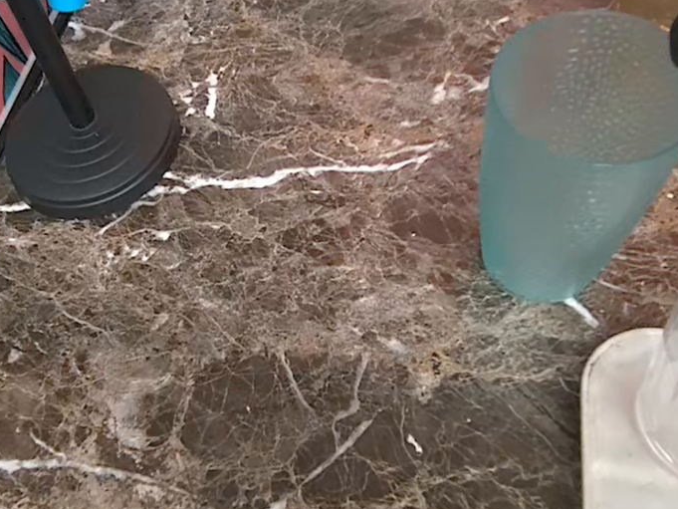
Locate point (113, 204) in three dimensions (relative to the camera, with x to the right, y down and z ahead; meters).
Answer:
(-0.140, -0.028, 0.401)

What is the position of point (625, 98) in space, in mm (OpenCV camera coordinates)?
(108, -55, 274)

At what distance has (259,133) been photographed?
433 mm

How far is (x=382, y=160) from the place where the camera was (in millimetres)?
415

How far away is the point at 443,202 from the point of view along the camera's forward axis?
0.397m

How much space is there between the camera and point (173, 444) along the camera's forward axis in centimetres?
32.5

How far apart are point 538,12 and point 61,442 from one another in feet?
1.285

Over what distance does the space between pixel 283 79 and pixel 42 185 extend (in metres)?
0.170

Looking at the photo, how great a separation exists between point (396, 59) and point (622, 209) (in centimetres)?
21.9

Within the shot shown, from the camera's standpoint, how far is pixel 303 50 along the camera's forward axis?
0.471 m

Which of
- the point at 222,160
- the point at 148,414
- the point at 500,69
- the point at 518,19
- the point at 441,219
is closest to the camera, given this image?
the point at 500,69

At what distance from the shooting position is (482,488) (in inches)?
12.15

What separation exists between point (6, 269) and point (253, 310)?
15.7 cm

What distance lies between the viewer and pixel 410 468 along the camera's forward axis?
1.033 ft

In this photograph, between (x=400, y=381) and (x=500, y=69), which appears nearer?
(x=500, y=69)

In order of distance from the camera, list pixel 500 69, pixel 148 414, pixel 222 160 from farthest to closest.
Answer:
pixel 222 160 → pixel 148 414 → pixel 500 69

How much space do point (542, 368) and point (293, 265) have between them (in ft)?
0.458

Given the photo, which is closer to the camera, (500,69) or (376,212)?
(500,69)

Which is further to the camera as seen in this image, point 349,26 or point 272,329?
point 349,26

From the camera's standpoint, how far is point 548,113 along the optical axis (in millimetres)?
273

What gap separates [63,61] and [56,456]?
0.684 feet

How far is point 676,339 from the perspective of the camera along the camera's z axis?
26.6cm

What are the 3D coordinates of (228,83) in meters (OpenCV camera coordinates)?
(-0.078, -0.108, 0.460)
